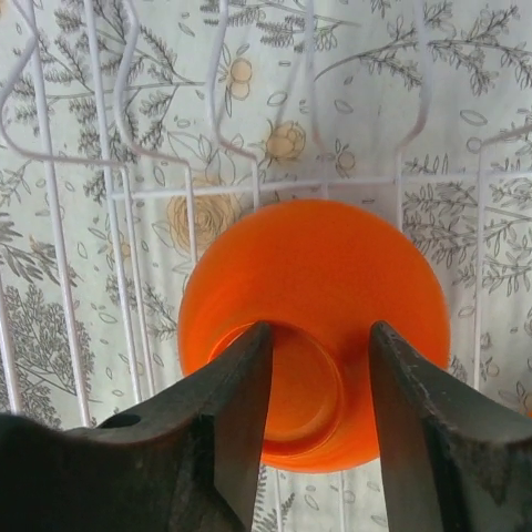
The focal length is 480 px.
How much does the wrist need to advance for the fingertips to be even with the orange bowl at [313, 268]? No need to be exact.
Looks like 2 centimetres.
